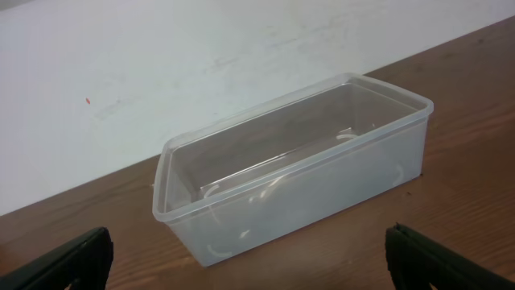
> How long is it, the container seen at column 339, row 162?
~0.302 meters
